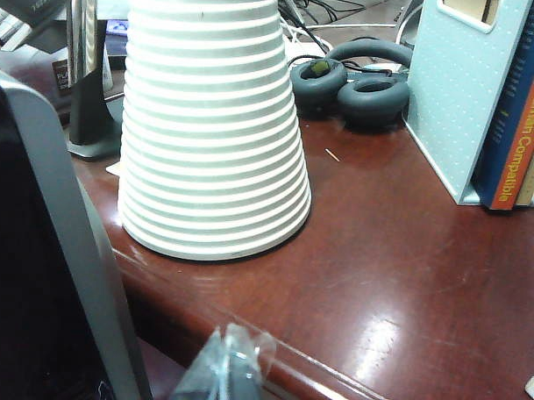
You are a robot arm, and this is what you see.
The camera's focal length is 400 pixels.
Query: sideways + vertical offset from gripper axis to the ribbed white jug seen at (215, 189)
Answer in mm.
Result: 24 left, then 53 down
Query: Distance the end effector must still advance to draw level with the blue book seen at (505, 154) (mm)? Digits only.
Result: 230
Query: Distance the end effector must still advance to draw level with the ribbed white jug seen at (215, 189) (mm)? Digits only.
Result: 176
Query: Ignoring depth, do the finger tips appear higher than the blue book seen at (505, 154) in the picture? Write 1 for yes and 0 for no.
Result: 0
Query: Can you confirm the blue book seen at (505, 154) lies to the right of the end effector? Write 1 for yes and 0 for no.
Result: 1
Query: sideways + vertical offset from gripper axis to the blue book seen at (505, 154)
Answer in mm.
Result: 202 right, then 50 down
